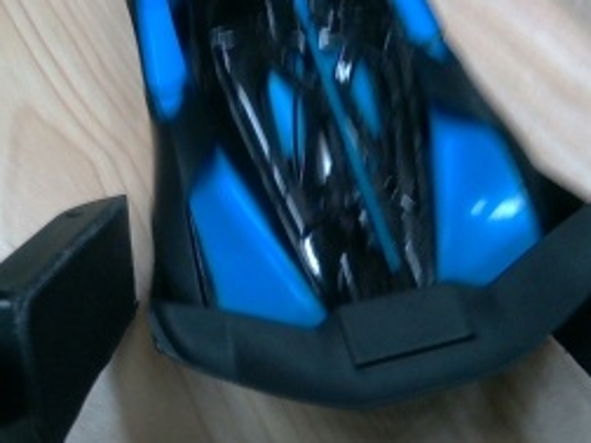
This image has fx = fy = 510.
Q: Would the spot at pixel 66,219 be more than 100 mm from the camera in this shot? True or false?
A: False
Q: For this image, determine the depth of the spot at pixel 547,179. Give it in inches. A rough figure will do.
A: Approximately 3 in
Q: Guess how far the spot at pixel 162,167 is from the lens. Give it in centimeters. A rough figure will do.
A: Approximately 8 cm
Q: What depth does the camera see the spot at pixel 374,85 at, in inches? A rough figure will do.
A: Approximately 4 in
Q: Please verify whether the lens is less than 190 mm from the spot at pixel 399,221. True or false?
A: True
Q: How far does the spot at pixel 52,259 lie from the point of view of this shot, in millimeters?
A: Approximately 66 mm
